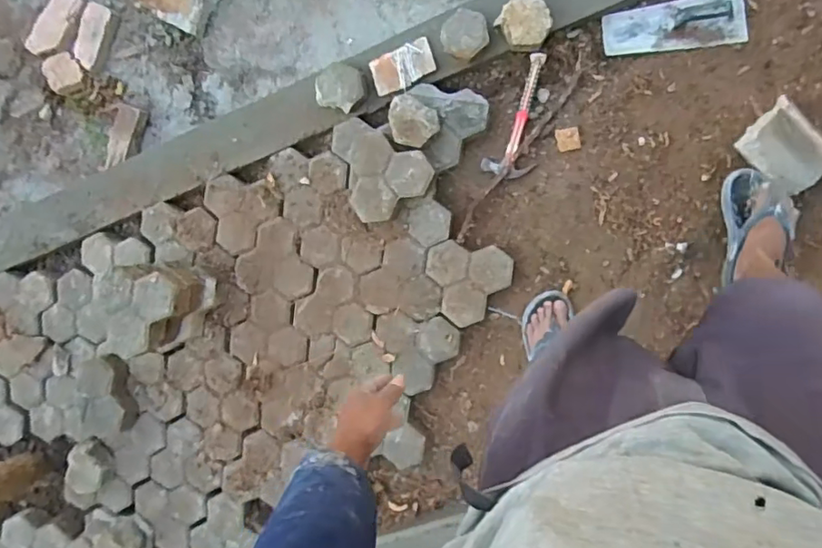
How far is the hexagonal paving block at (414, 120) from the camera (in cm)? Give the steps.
Edges: (407, 93), (407, 146)
True size ≈ 11.9 cm
Apparent size = 146 − 93 = 53 px
Focal length ≈ 560 px
Depth = focal length × true size ÷ apparent size = 560 × 11.9 ÷ 53 = 125.7 cm
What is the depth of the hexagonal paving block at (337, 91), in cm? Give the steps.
Edges: (314, 87), (365, 87)
True size ≈ 11.6 cm
Apparent size = 365 − 314 = 51 px
Depth = focal length × true size ÷ apparent size = 560 × 11.6 ÷ 51 = 127.4 cm
